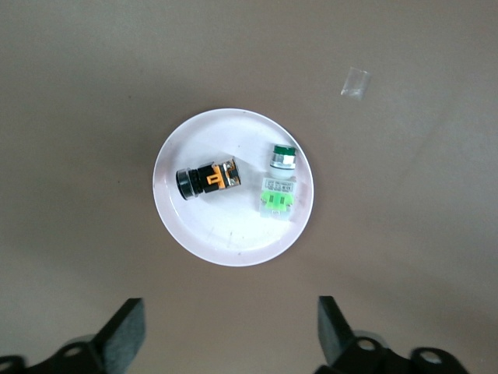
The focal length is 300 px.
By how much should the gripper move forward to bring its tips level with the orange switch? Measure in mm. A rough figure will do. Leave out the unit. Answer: 164
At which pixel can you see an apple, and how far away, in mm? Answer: Not in frame
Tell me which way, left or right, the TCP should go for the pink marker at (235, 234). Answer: Pink marker not visible
